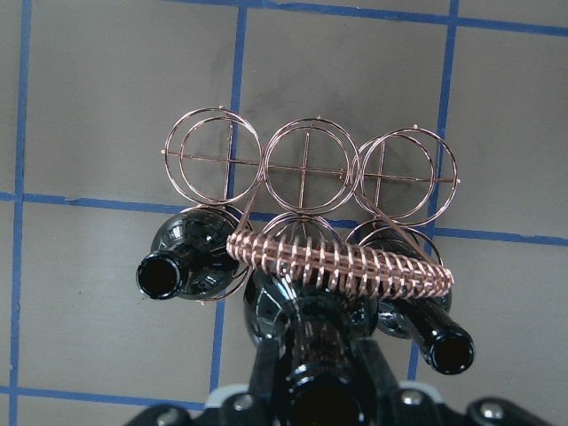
The point at column 241, row 179: less than 30 centimetres from camera? Answer: no
For the point at column 114, row 70 and the point at column 387, row 327, whose distance to the camera is larger? Answer: The farther one is the point at column 114, row 70.
Please tell me the depth of the point at column 308, row 171 as seen from the camera. Answer: It's about 47.4 centimetres away.
